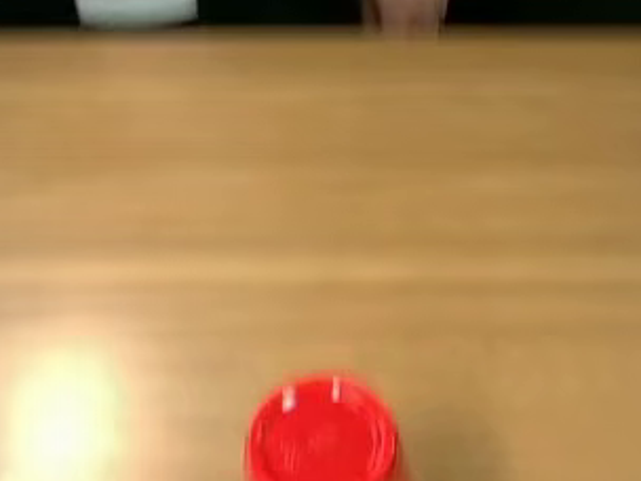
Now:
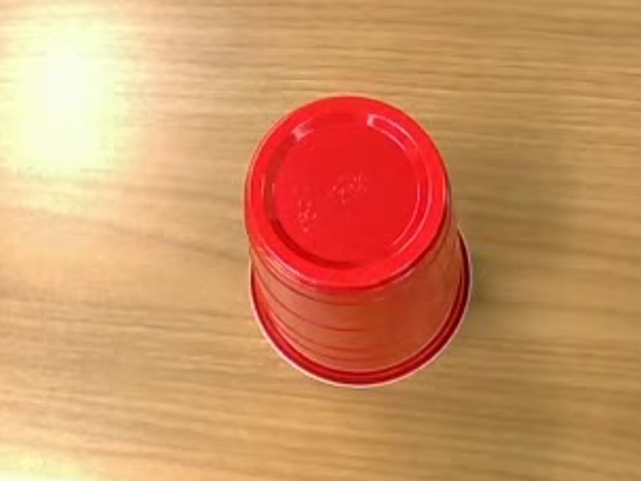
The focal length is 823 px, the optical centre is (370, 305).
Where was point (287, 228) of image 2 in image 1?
[277, 471]
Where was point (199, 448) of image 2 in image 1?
out of view
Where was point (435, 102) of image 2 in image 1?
[389, 393]
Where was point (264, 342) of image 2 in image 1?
out of view
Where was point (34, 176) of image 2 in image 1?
[61, 470]
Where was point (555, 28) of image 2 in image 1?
[478, 333]
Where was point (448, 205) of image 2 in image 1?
[397, 448]
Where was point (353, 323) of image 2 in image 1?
out of view
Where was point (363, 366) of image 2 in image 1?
out of view
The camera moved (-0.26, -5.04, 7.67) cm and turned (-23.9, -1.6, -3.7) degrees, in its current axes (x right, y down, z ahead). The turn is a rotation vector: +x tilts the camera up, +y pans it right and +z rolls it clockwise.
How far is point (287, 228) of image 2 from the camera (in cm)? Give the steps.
Match in image 1: (277, 471)
Lens distortion: small
Without the rotation = (277, 471) rotated by (23.9, 1.6, 3.7) degrees = (301, 117)
Shift in y = 117 - 228 = -111 px
Pixels from centre = 117 - 305 = -188 px
Depth = (focal length · move down - pixels from centre · move ahead) / shift = (823 · (-5.04) - (-188) · 7.67) / (-111) = (-4147.92 - (-1441.96)) / (-111) = -2705.96 / (-111) = 24.4 cm
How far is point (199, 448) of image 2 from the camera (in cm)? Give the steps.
Match in image 1: out of view, so can't triangulate
Estimated depth ≈ 34.8 cm
